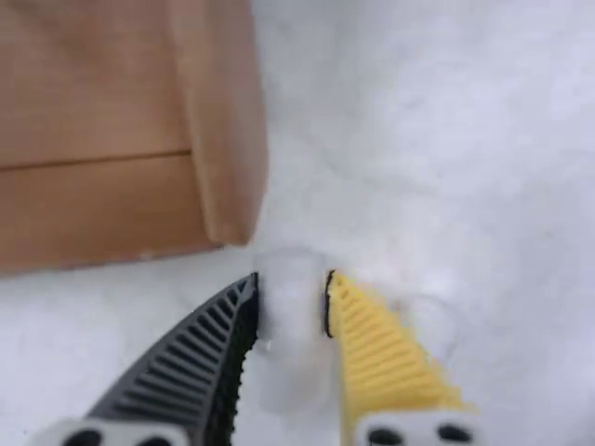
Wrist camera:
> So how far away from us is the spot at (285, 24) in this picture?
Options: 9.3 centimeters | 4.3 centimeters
9.3 centimeters
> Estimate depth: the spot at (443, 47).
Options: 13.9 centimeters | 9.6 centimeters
9.6 centimeters
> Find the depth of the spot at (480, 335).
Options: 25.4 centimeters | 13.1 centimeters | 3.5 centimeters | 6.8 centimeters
13.1 centimeters
